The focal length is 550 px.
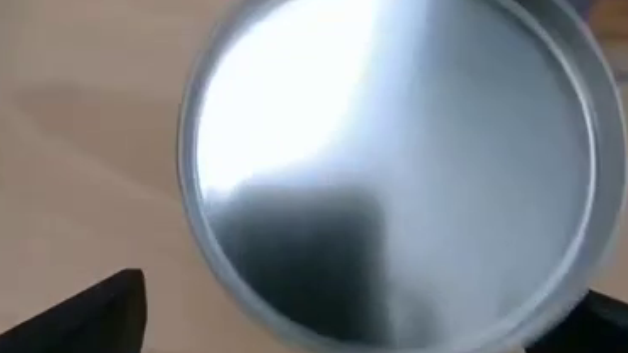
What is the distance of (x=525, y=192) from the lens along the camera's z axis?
0.089 m

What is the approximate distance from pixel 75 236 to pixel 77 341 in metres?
0.111

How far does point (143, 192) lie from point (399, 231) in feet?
0.383

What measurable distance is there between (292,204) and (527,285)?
0.038m

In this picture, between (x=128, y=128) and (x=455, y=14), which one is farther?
(x=128, y=128)

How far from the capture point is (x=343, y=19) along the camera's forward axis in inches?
3.59

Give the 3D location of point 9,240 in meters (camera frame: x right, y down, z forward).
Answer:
(-0.100, 0.021, 0.174)

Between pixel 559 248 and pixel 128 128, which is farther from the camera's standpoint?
pixel 128 128

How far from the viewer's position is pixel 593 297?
91 mm

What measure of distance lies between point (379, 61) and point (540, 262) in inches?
1.59

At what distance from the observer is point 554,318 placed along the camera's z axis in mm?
84

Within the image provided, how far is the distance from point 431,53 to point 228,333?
11.8cm

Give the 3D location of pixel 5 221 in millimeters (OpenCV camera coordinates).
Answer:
(-102, 15, 175)

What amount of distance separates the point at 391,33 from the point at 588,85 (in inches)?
1.29

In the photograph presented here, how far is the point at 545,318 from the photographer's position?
0.084 meters

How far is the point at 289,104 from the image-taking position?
88 mm

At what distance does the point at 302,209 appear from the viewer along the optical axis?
8.6cm

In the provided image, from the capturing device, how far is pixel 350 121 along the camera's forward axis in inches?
3.50

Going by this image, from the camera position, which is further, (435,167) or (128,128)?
(128,128)

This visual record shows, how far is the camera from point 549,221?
88 millimetres

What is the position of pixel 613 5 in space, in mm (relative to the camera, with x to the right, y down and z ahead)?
(80, -46, 152)
